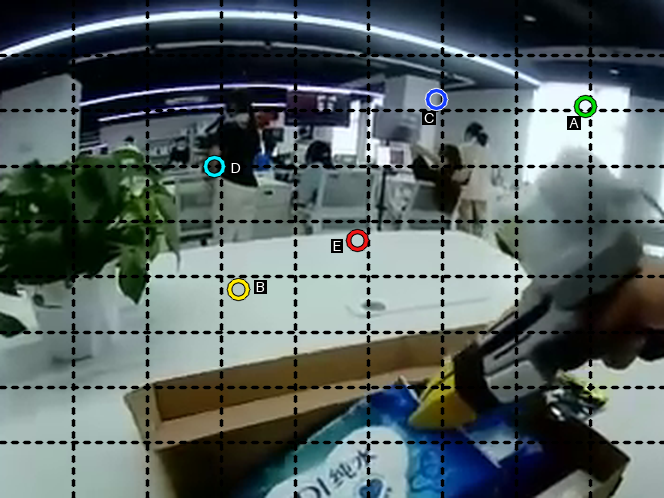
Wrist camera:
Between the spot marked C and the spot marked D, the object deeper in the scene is the spot marked C.
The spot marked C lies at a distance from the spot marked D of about 4.46 m.
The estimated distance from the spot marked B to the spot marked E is 0.51 m.
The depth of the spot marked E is 1.19 m.
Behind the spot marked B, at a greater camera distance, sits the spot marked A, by 3.46 m.
